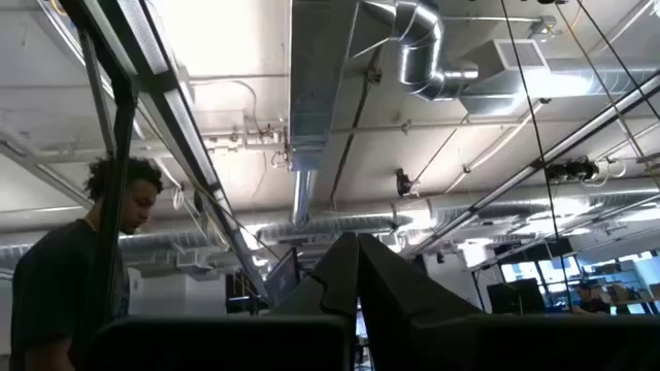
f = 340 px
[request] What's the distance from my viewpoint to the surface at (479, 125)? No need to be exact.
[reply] Approximately 10 feet.
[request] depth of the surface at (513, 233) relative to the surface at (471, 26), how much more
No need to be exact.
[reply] Approximately 8 feet.
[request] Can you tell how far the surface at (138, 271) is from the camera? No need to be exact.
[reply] Approximately 15 feet.
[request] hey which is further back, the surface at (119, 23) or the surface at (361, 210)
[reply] The surface at (361, 210).
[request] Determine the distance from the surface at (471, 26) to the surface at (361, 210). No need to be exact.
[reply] Approximately 8 feet.
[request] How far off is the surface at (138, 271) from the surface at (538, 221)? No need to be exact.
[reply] Approximately 18 feet.
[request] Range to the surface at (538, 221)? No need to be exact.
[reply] Approximately 15 feet.
